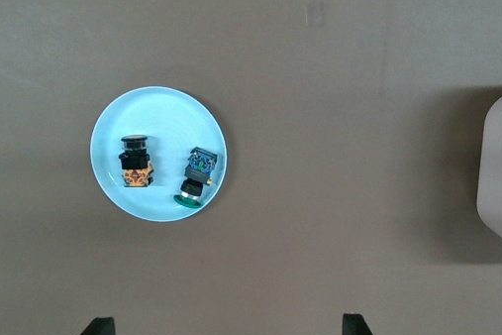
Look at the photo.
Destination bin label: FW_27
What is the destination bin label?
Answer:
The destination bin label is FW_27.
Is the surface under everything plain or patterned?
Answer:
It is mostly plain, with a faint square mark near the top.
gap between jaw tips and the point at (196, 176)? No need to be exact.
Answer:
The gap is 36 centimeters.
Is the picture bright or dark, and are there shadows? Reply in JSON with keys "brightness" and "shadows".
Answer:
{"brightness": "moderate", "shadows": true}
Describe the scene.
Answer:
A round, pale container holding two small objects sits on a plain grey-brown surface. Part of a white object shows at the right edge. Two dark gripper tips poke in along the bottom edge.
